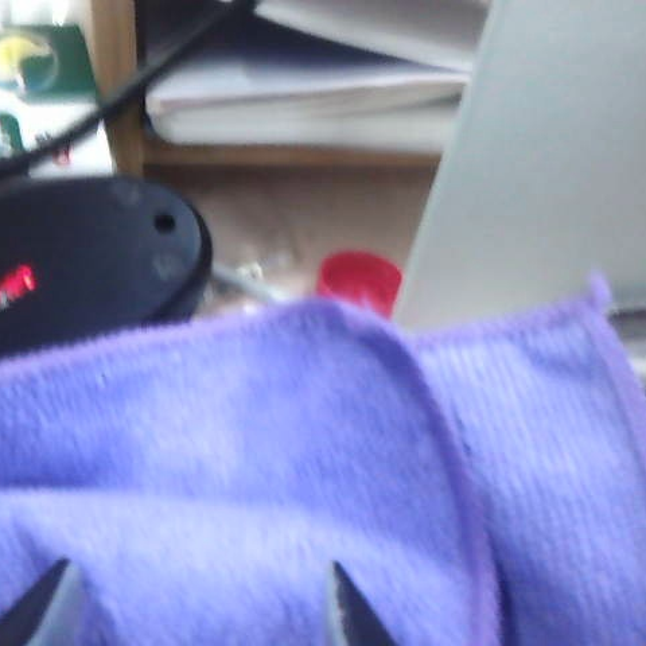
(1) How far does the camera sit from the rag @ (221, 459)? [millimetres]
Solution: 128
